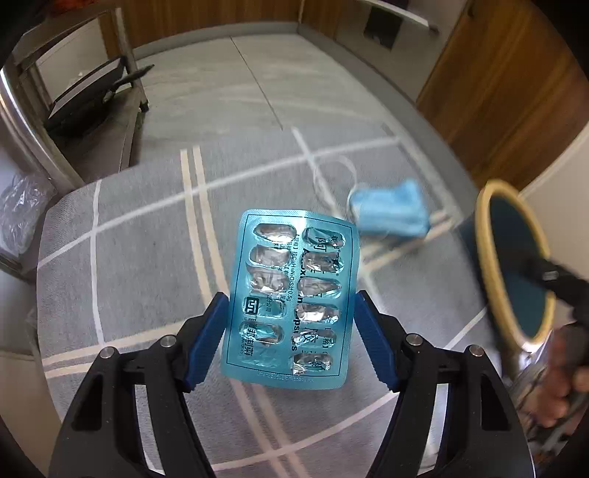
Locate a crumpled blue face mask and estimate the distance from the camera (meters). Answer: (390, 213), 0.191 m
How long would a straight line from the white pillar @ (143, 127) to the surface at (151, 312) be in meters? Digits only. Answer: White pillar not visible
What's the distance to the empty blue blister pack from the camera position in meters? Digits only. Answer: 0.114
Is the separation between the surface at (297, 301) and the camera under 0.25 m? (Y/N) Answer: Y
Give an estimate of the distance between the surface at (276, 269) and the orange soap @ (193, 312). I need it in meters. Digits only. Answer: No orange soap in view
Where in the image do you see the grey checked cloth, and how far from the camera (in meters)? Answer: (129, 257), 0.172 m
